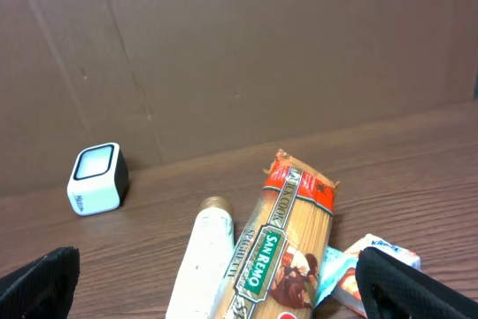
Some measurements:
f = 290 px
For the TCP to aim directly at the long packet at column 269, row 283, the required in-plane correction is 1.7 inches right and 4.6 inches down.
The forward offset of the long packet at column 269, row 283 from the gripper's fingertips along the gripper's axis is 3.8 inches.
